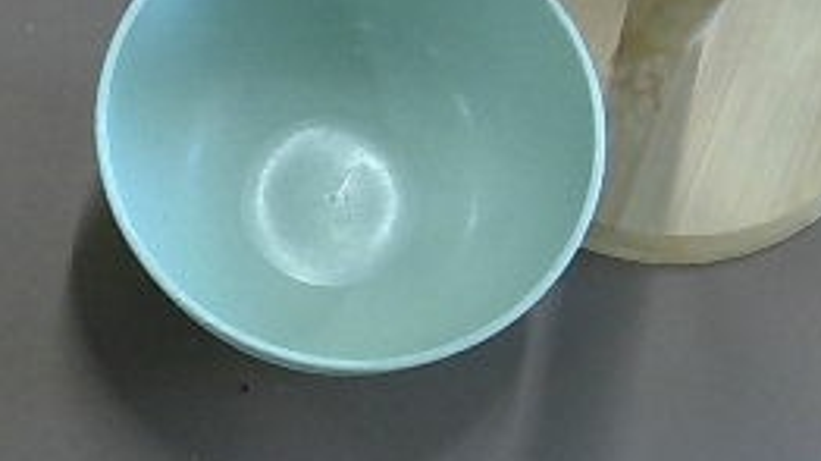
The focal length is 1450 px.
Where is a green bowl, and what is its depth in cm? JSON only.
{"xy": [352, 123], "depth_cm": 42.9}
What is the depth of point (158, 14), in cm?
39.0
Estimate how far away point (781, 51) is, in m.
0.441
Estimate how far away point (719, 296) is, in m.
0.435
